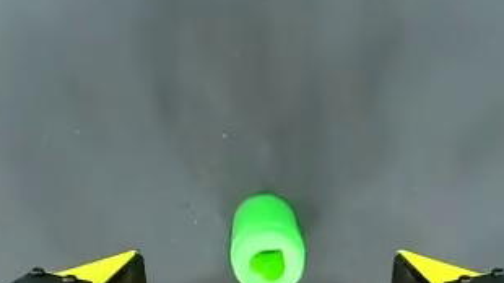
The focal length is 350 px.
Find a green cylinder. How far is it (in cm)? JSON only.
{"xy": [265, 249], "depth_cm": 10.1}
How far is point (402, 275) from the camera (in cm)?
9.9
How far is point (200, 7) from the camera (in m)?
0.151
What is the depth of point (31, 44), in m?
0.145
